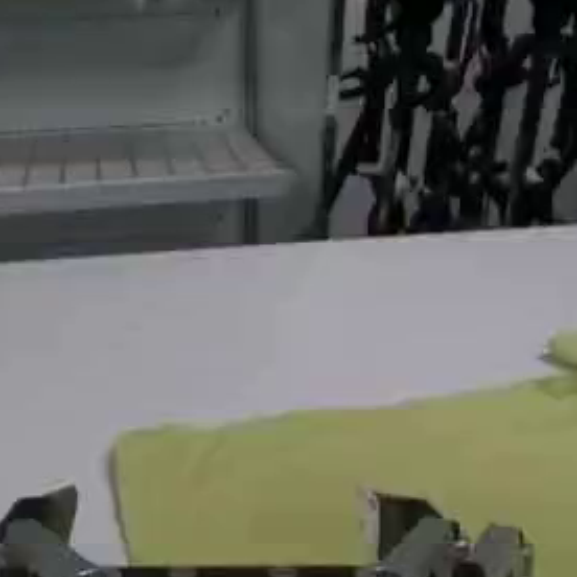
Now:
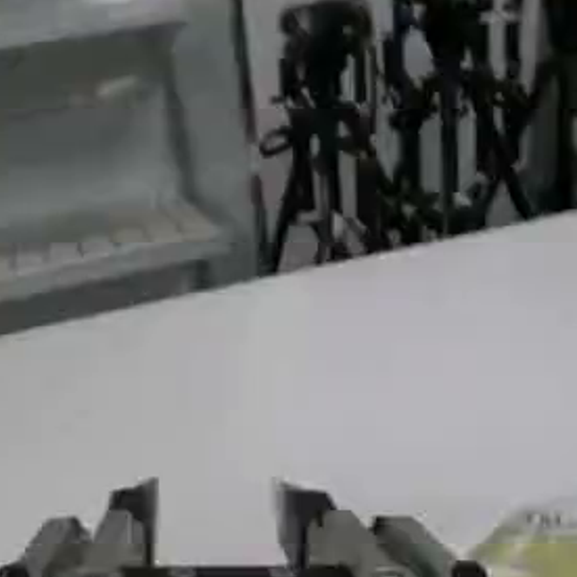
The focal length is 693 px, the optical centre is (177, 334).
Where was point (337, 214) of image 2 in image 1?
[402, 172]
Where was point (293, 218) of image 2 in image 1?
[353, 168]
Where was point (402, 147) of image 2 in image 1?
[481, 110]
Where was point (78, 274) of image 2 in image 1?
[128, 196]
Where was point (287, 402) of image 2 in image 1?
[345, 381]
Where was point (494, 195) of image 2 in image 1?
[565, 175]
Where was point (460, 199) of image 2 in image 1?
[531, 175]
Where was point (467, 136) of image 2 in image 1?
[551, 109]
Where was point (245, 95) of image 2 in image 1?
[336, 31]
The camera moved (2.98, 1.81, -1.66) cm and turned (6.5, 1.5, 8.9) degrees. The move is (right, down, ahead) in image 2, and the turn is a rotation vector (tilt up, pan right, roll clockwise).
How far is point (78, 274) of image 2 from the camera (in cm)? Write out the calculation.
In image 1: (128, 196)
Lens distortion: small
With the camera's turn undone = (128, 196) rotated by (-6.5, -1.5, -8.9) degrees = (96, 286)
Disparity in x = 96 − 78 = 18 px
Pixels from centre = 96 − 177 = -81 px
Depth = (focal length × move right − pixels from centre × move ahead) ÷ disparity = (693 × 2.98 − (-81) × (-1.66)) ÷ 18 = (2065.14 − 134.46) ÷ 18 = 1930.68 ÷ 18 = 107.3 cm
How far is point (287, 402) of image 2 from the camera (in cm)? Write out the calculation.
In image 1: (345, 381)
Lens distortion: small
With the camera's turn undone = (345, 381) rotated by (-6.5, -1.5, -8.9) degrees = (339, 435)
Disparity in x = 339 − 287 = 52 px
Pixels from centre = 339 − 177 = 162 px
Depth = (focal length × move right − pixels from centre × move ahead) ÷ disparity = (693 × 2.98 − 162 × (-1.66)) ÷ 52 = (2065.14 − (-268.92)) ÷ 52 = 2334.06 ÷ 52 = 44.9 cm
